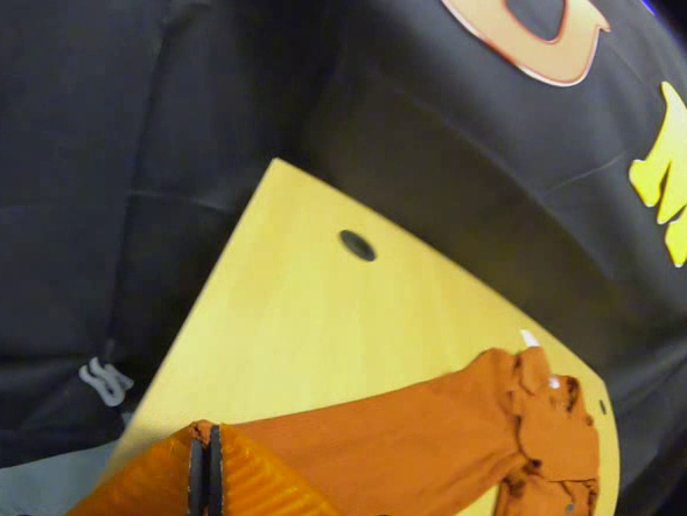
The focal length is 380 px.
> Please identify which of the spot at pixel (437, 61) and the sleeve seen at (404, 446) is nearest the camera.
the sleeve seen at (404, 446)
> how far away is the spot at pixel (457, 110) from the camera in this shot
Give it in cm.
45.4 cm
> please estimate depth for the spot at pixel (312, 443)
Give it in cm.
19.9 cm
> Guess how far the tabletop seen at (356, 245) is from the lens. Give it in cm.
45.0 cm
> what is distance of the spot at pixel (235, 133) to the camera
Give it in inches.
19.3 in
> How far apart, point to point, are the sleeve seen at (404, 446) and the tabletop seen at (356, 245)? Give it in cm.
27.1 cm
